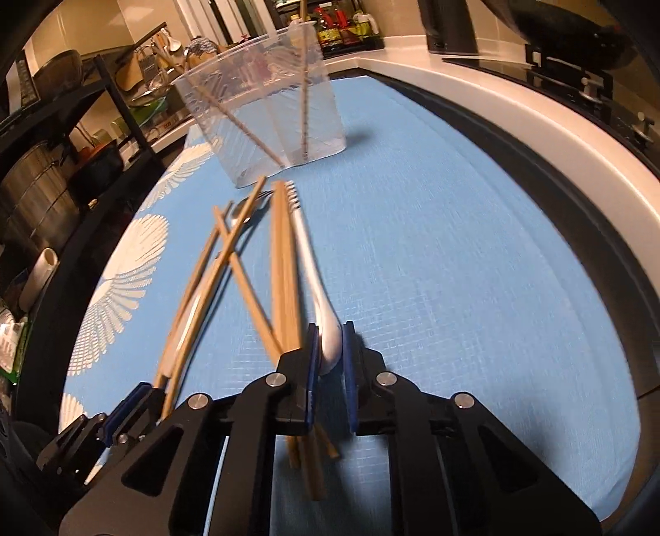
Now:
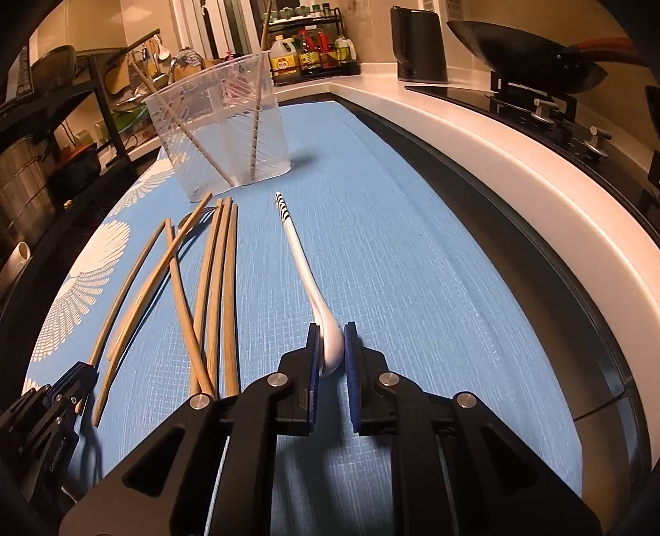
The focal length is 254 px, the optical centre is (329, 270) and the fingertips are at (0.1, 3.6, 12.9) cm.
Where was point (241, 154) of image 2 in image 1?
[292, 132]
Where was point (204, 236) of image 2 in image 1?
[266, 223]
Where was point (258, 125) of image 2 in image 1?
[307, 99]
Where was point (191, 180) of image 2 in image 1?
[237, 163]
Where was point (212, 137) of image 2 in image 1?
[257, 114]
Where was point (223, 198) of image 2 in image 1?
[279, 180]
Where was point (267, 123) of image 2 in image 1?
[318, 97]
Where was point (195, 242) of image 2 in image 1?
[255, 232]
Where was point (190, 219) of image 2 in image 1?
[247, 205]
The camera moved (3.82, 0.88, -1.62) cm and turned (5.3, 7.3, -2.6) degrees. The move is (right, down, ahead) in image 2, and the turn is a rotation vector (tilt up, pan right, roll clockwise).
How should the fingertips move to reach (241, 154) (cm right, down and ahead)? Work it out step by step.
In image 1: (292, 132)
Lens distortion: too large to triangulate
Depth by eye ~ 26.4 cm
Right of the camera ~ -10.4 cm
Down from the camera ~ -13.7 cm
Offset = (right, down, depth) - fingertips = (-10.4, -13.7, 26.4) - (0.1, 3.6, 12.9) = (-10.5, -17.3, 13.5) cm
Between the fingers? no
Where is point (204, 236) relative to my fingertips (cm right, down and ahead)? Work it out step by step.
In image 1: (266, 223)
Lens distortion: too large to triangulate
Depth by eye ~ 22.0 cm
Right of the camera ~ -11.9 cm
Down from the camera ~ -3.3 cm
Offset = (right, down, depth) - fingertips = (-11.9, -3.3, 22.0) - (0.1, 3.6, 12.9) = (-12.0, -6.9, 9.1) cm
Between the fingers? no
